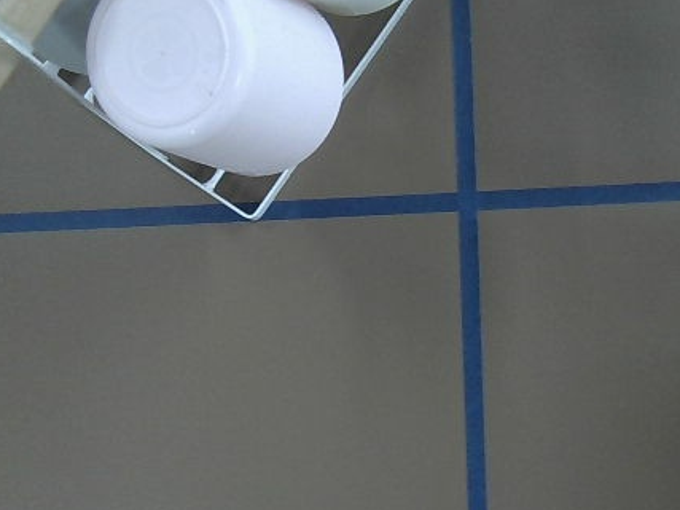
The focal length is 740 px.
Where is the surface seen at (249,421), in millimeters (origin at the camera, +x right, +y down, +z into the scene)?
(-48, 87, 384)

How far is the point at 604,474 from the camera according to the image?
0.383m

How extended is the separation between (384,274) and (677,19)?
0.204 meters

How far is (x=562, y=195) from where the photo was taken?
391 mm

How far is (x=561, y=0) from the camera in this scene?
0.396 meters

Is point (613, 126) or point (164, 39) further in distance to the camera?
point (613, 126)

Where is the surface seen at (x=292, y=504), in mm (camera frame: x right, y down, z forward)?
(-25, 131, 382)

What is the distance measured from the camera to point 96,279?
0.387m

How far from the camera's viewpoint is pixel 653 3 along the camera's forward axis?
39.6cm

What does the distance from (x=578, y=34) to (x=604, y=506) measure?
0.248m

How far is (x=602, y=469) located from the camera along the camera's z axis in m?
0.383

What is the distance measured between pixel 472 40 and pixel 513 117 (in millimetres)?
46

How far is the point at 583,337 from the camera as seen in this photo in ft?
1.269

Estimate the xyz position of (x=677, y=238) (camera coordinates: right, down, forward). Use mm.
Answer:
(177, -9, 390)

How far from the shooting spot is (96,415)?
383mm

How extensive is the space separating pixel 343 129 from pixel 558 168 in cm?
11.4

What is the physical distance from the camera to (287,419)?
384 millimetres

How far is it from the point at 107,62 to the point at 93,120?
167 mm

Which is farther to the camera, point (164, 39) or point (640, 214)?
point (640, 214)

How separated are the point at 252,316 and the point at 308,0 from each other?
16.6cm
